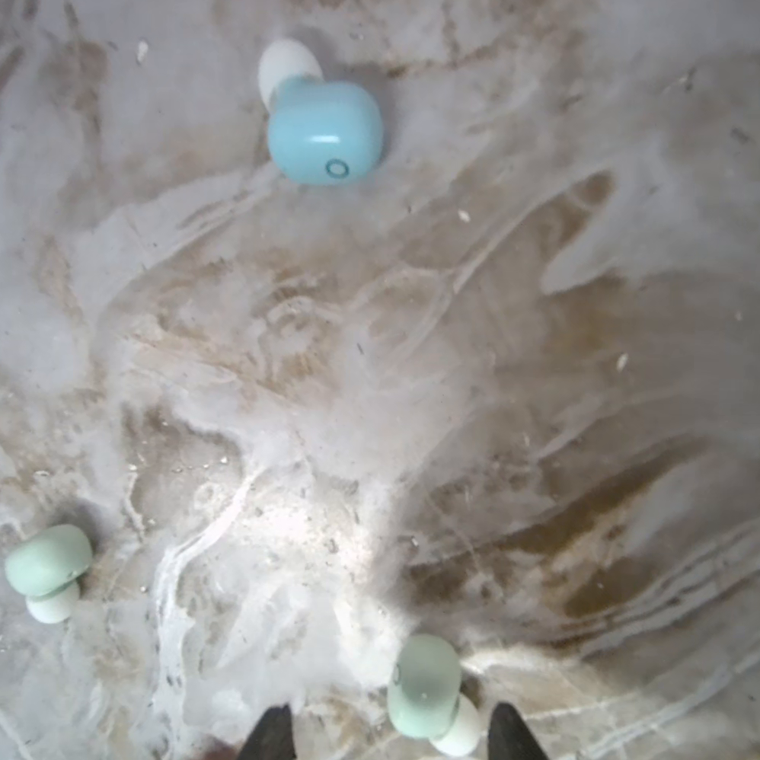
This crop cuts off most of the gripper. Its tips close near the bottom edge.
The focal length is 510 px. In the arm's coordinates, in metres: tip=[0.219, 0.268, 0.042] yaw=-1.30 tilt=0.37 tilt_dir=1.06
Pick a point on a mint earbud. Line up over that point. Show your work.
Mint earbud: at (426, 686)
Where the gripper would land: (423, 655)
Error right in the picture ~ 0.002 m
Error up in the picture ~ -0.006 m
Picture right, in the arm's axes = (cos(yaw), sin(yaw)) = (cos(-1.30), sin(-1.30)) = (0.267, -0.964)
Picture up, in the arm's axes = (-sin(yaw), cos(yaw)) = (0.964, 0.267)
Move = error right * picture right + error up * picture up = 0.002 * (0.267, -0.964) + (-0.006) * (0.964, 0.267) = (-0.005, -0.004) m
Target = tip + move = (0.219, 0.268) + (-0.005, -0.004) = (0.214, 0.264) m
Distance to move = sqrt((-0.005)**2 + (-0.004)**2) = 0.006 m
Lined up before moving (within 0.02 m)? 0.006 < 0.02, so yes
